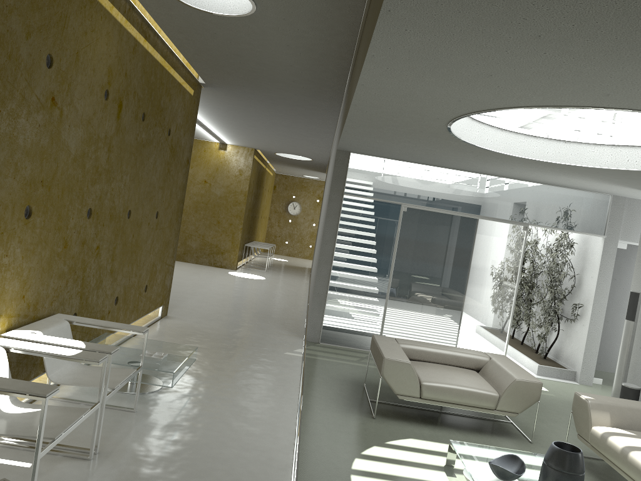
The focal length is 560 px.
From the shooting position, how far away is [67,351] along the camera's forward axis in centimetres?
339

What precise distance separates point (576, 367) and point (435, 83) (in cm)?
598

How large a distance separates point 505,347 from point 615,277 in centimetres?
193

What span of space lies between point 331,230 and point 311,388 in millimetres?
2664

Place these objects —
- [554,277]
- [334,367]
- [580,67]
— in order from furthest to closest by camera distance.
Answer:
[554,277] > [334,367] > [580,67]

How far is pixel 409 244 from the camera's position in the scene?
7.70m

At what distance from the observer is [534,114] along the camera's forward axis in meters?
5.08

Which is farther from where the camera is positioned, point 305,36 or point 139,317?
point 139,317

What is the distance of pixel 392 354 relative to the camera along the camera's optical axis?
516 centimetres

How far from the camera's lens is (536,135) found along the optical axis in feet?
19.1

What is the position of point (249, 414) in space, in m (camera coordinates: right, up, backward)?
(-0.60, -1.46, -4.67)

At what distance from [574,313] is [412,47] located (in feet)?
21.6

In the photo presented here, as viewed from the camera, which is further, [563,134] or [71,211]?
[563,134]

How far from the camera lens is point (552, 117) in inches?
201

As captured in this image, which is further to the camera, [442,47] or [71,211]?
[71,211]

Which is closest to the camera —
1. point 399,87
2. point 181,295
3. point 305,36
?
point 399,87

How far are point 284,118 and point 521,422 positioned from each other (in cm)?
601

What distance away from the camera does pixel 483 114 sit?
5.41 metres

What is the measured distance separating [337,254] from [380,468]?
4000mm

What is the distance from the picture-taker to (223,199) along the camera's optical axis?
14807 mm

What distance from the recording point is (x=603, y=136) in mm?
5537

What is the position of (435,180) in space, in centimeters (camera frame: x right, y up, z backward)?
(160, 84, -771)

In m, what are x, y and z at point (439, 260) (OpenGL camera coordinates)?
(1.65, -0.28, -7.72)
